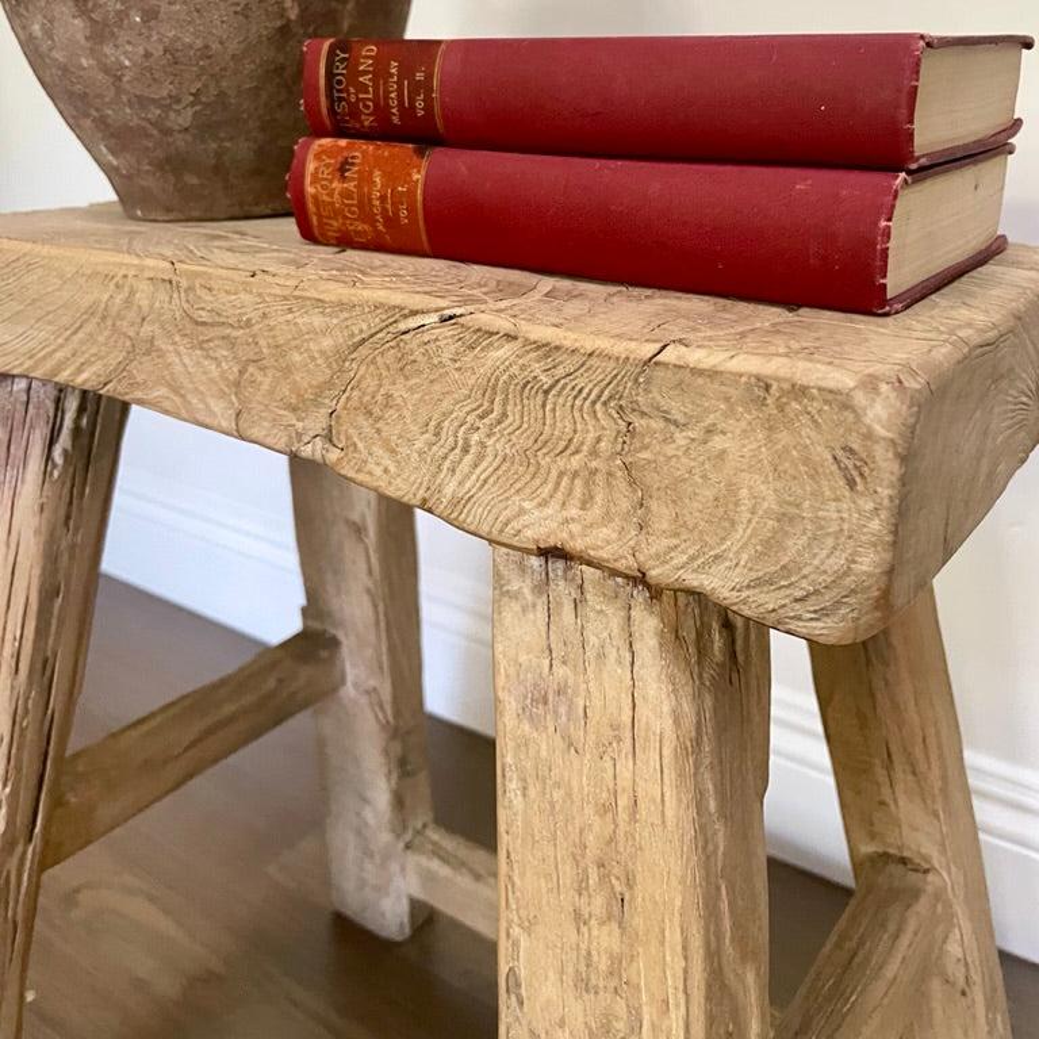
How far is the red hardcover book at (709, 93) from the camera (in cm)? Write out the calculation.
Edge pixels: (302, 97), (1017, 97)
True size ≈ 28.3 cm
Size in the image = 1017 − 302 = 715 px
Focal length ≈ 1130 px
Depth = focal length × true size ÷ size in the image = 1130 × 28.3 ÷ 715 = 44.7 cm
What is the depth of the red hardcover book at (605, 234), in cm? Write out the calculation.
Edge pixels: (296, 220), (1000, 229)
True size ≈ 28.6 cm
Size in the image = √((1000 − 296)² + (229 − 220)²) = 704 px
Depth = focal length × true size ÷ size in the image = 1130 × 28.6 ÷ 704 = 45.9 cm
